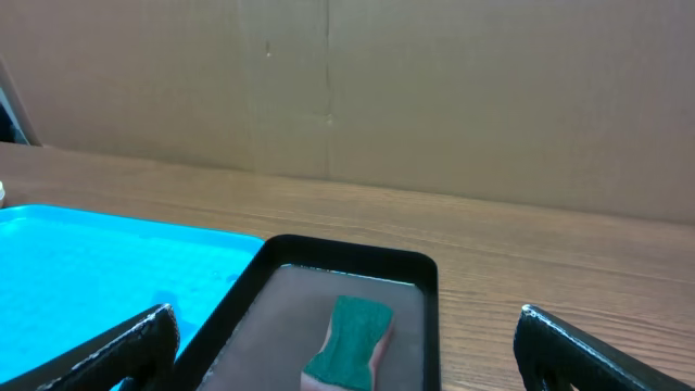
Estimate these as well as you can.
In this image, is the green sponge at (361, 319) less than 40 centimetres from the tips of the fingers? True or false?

true

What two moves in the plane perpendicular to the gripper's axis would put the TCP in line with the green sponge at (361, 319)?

Move the gripper 0.013 metres to the right and 0.155 metres down.

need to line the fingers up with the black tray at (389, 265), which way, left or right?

Right, as far as I can tell.

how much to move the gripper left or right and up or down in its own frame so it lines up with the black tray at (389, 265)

Aligning the claw with the black tray at (389, 265) in the gripper's frame takes 0.048 metres to the right and 0.161 metres down.

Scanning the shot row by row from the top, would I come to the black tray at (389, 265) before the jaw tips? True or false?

True.

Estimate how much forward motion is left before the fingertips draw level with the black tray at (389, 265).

Roughly 0.248 metres ahead of the tips.

